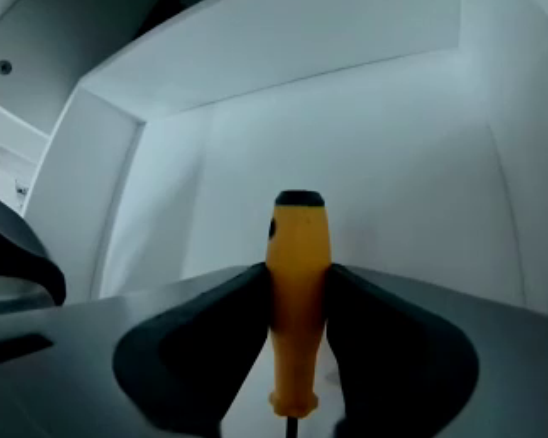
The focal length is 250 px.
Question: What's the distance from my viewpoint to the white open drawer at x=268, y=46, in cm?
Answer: about 13.7 cm

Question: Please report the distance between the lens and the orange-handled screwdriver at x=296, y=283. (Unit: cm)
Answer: about 10.7 cm

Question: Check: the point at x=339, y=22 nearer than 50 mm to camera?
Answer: no

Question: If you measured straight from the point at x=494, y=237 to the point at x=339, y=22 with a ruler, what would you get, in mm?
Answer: about 140 mm

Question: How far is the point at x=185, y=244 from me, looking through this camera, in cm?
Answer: about 18.7 cm

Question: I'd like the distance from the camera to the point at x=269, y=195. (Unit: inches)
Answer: about 6.3 in

